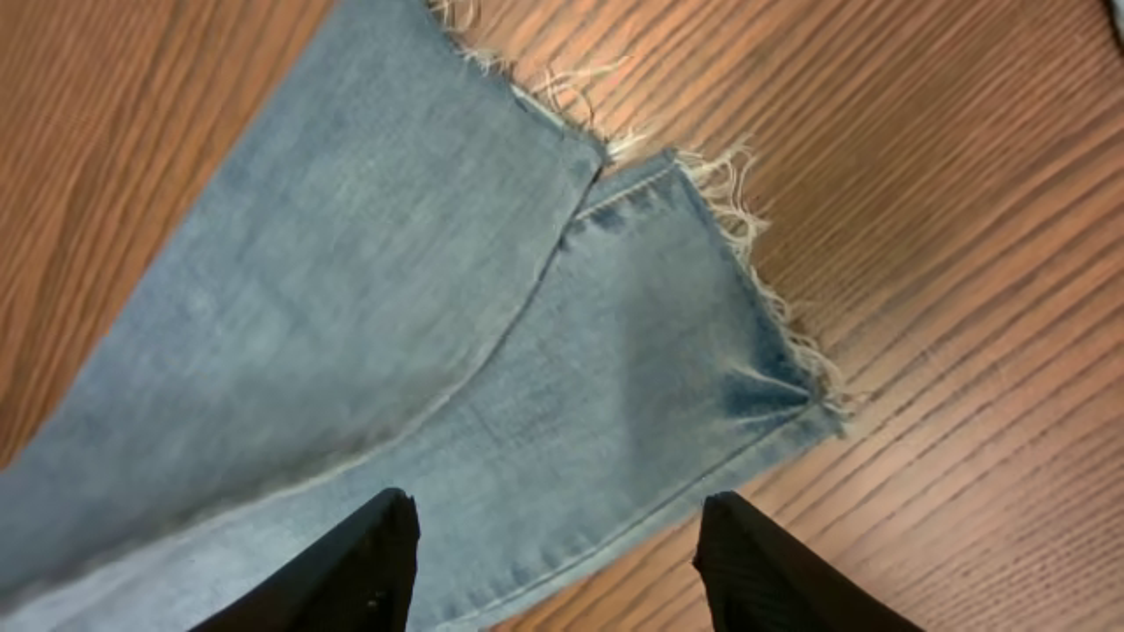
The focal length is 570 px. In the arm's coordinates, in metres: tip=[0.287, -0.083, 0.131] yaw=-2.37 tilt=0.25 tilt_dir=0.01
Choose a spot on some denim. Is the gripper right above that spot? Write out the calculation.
Denim: at (434, 318)
Going straight down, the gripper lands at: (621, 312)
Gap right in the picture ≈ -0.081 m
Gap up in the picture ≈ -0.008 m
Picture right, in the arm's axes = (cos(yaw), sin(yaw)) = (cos(-2.37), sin(-2.37)) = (-0.717, -0.697)
Picture up, in the arm's axes = (-sin(yaw), cos(yaw)) = (0.697, -0.717)
Move = gap right × picture right + gap up × picture up = -0.081 × (-0.717, -0.697) + (-0.008) × (0.697, -0.717) = (0.053, 0.062) m
Goal = tip + move = (0.287, -0.083) + (0.053, 0.062) = (0.340, -0.021) m
Distance to move = √(0.053² + 0.062²) = 0.082 m
Lined up (within 0.02 m)? 0.082 ≥ 0.02, so no
